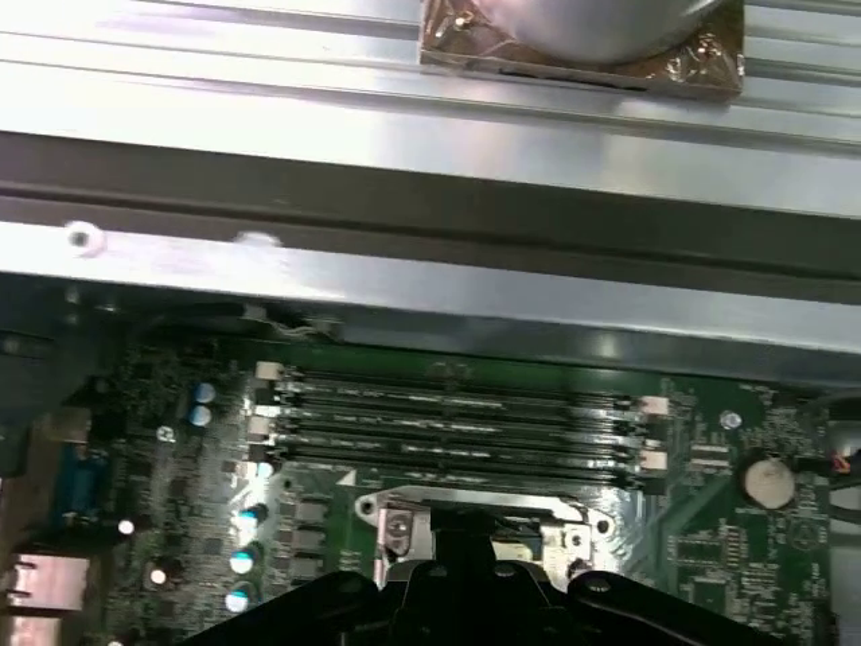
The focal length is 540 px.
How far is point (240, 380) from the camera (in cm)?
21.7
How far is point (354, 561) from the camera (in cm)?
20.9
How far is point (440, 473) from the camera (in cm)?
21.4
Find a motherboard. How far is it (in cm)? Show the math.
Location: (249, 467)
Edges: (58, 490), (827, 487)
Size in the image = √((827 - 58)² + (490 - 487)²) = 769 px
Physical size ≈ 30.8 cm
Distance from the camera = focal length · physical size / size in the image = 540 · 30.8 / 769 = 21.6 cm
